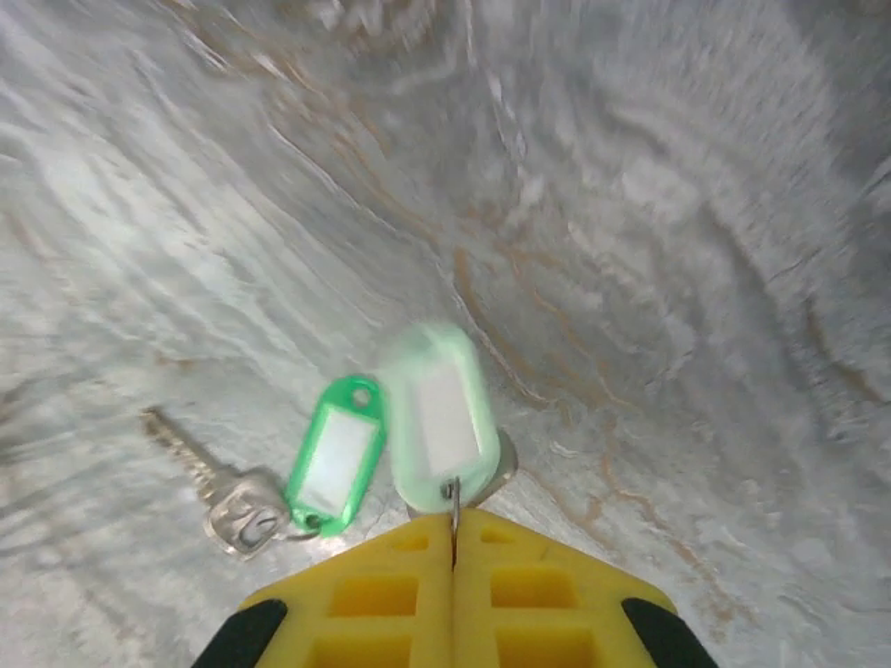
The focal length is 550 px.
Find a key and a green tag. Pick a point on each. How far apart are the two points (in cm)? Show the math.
Key: at (245, 515), depth ~ 15.9 cm
Green tag: at (341, 448), depth ~ 15.9 cm
Gap in the image plane ~ 3.5 cm
Depth gap = 15.9 - 15.9 = 0.0 cm
Distance = sqrt(gap in the image plane**2 + depth gap**2) = sqrt(3.5**2 + 0.0**2) = 3.5 cm
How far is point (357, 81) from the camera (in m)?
0.156
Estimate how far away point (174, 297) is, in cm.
15.9
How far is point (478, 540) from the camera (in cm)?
8.0
